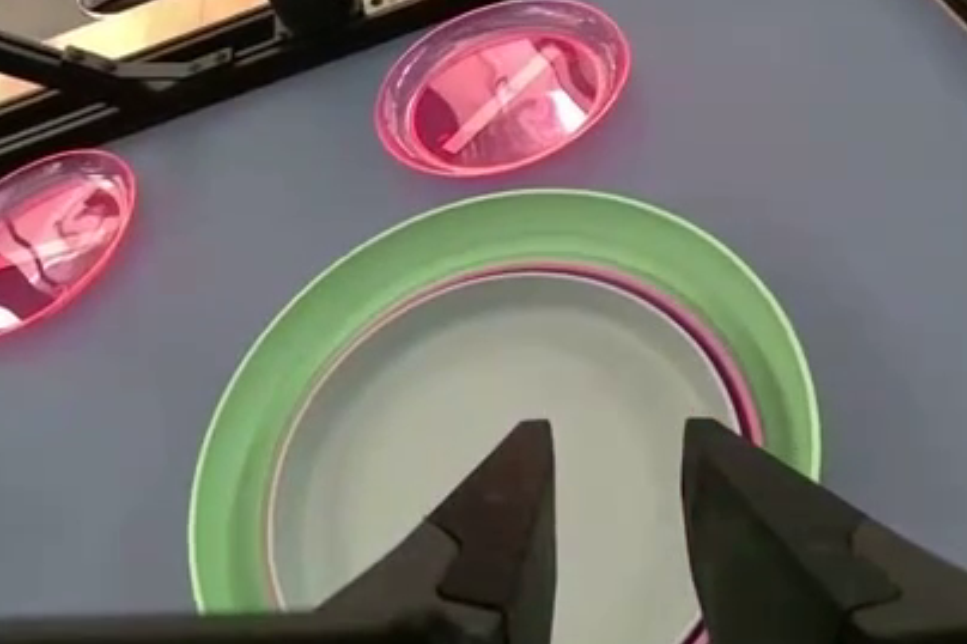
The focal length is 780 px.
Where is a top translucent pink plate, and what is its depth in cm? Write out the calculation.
Pixel: (506, 82)
Edge pixels: (384, 145), (618, 29)
Apparent size = sqrt((618 - 384)^2 + (145 - 29)^2) = 261 px
Physical size: about 16.3 cm
Depth = focal length * physical size / apparent size = 780 * 16.3 / 261 = 48.7 cm
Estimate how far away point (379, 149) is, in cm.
49.2
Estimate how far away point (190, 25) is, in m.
0.638
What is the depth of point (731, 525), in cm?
8.3
